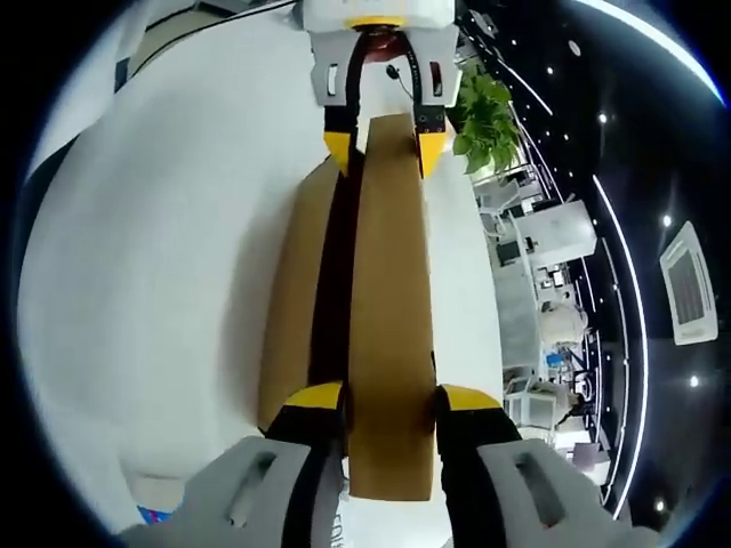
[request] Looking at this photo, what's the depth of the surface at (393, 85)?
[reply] Its depth is about 708 mm.
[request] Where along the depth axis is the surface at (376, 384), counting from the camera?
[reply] Depth: 107 mm.
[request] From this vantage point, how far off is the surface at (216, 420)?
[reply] Maybe 148 mm.
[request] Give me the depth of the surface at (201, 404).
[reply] Around 143 mm.
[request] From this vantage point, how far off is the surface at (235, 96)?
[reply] Its depth is about 214 mm.
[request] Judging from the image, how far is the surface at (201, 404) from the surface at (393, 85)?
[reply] That's roughly 1051 mm.
